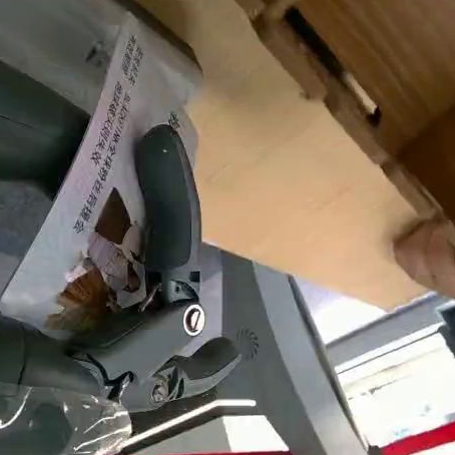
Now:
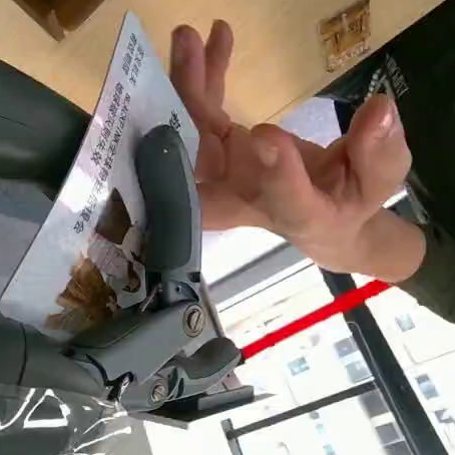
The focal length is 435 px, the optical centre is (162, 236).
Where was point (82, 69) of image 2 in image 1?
[335, 224]
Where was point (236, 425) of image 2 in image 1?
out of view
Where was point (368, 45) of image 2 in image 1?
out of view
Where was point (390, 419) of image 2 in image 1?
out of view
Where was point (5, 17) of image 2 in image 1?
[279, 187]
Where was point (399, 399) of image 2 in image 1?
out of view
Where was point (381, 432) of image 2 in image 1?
out of view
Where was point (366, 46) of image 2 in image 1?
out of view
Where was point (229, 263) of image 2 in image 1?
[337, 328]
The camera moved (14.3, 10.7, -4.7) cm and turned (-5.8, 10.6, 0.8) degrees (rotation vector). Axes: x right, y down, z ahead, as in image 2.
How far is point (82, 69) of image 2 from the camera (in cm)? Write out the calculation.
In image 1: (335, 224)
Lens distortion: small
Corrected for the turn = (335, 224) rotated by (5.8, -10.6, -0.8) degrees = (248, 180)
Disparity in x = 248 - 82 = 166 px
Pixels from centre = 248 - 162 = 86 px
Depth = (focal length · move right - pixels from centre · move ahead) / disparity = (435 · 14.3 - 86 · (-4.7)) / 166 = (6220.5 - (-404.2)) / 166 = 6624.7 / 166 = 39.9 cm
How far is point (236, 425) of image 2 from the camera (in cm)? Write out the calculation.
In image 1: out of view, so can't triangulate
Depth by eye ≈ 335.5 cm
